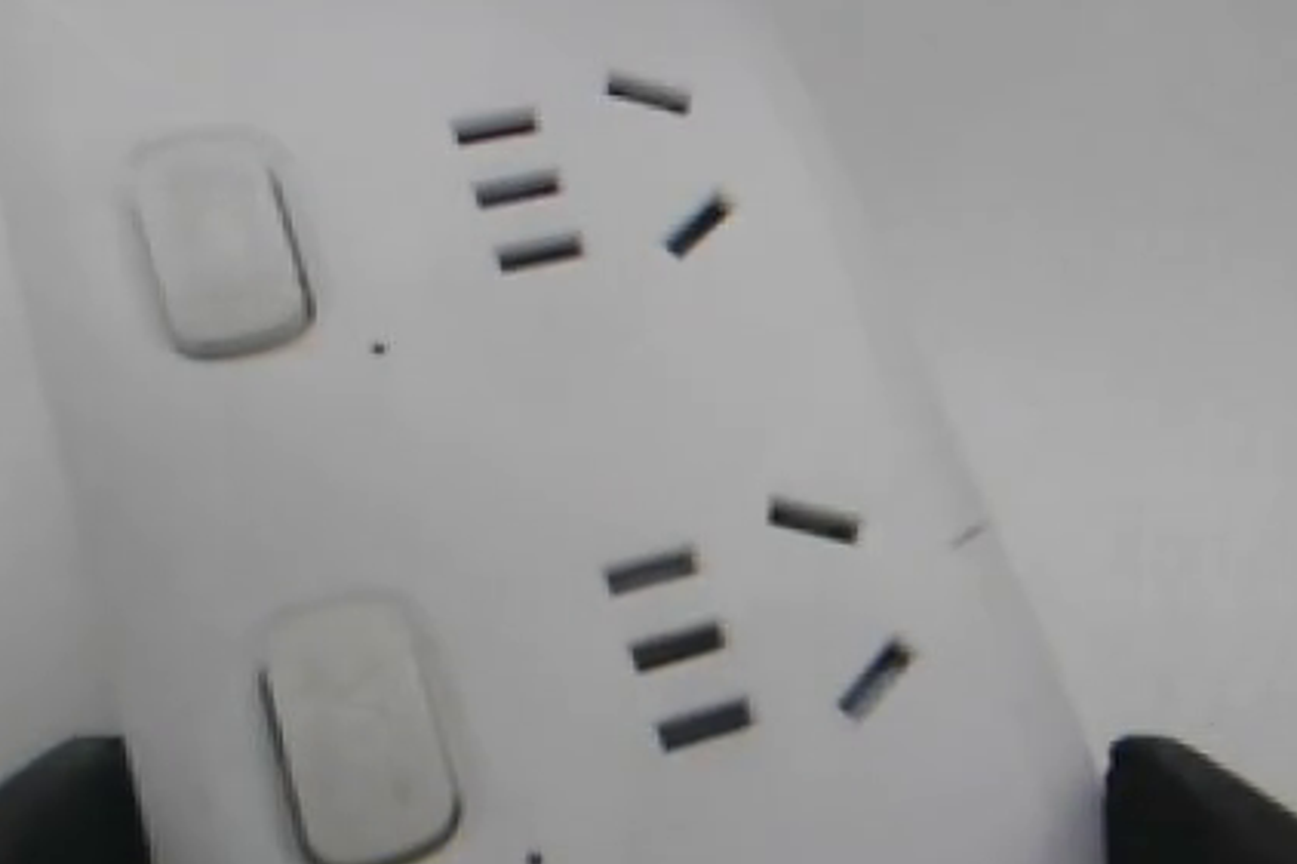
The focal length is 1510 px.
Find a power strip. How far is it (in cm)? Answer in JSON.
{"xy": [613, 773], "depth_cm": 10.2}
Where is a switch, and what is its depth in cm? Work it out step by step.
Pixel: (367, 776)
Opposite edges: (280, 756), (438, 716)
Apparent span = √((438 − 280)² + (756 − 716)²) = 163 px
Physical span ≈ 1.1 cm
Depth = focal length × physical span ÷ apparent span = 1510 × 1.1 ÷ 163 = 10.2 cm
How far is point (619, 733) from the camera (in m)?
0.103
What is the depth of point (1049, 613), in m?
0.150
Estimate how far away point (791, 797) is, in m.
0.103
